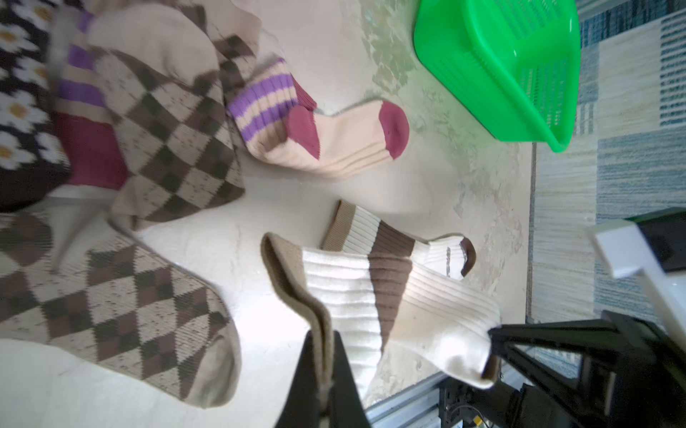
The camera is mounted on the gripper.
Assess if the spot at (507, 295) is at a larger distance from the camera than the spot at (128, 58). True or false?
true
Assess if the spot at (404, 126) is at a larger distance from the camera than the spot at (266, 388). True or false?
true
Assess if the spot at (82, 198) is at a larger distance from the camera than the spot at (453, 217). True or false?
false
